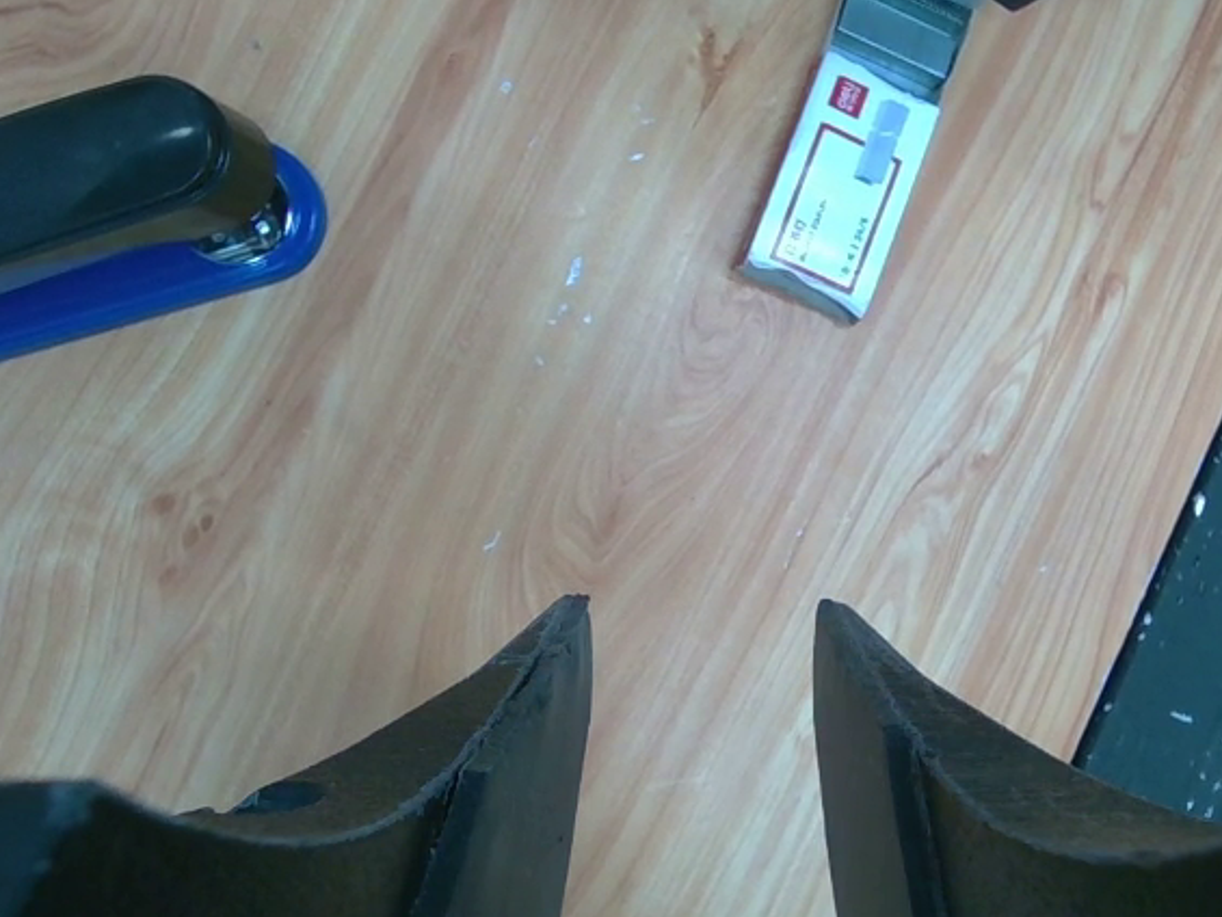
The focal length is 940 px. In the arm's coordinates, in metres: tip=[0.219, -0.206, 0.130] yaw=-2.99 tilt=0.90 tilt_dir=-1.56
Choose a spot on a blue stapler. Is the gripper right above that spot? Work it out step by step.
Blue stapler: pixel (115, 208)
Where the gripper would land: (624, 569)
Gap right in the picture ~ -0.110 m
Gap up in the picture ~ 0.076 m
Picture right, in the arm's axes = (cos(yaw), sin(yaw)) = (cos(-2.99), sin(-2.99)) = (-0.989, -0.151)
Picture up, in the arm's axes = (-sin(yaw), cos(yaw)) = (0.151, -0.989)
Move = gap right * picture right + gap up * picture up = -0.110 * (-0.989, -0.151) + 0.076 * (0.151, -0.989) = (0.120, -0.059) m
New position = tip + move = (0.219, -0.206) + (0.120, -0.059) = (0.339, -0.265) m
Distance to move = sqrt(0.120**2 + (-0.059)**2) = 0.134 m
Lined up (within 0.02 m)? 0.134 >= 0.02, so no
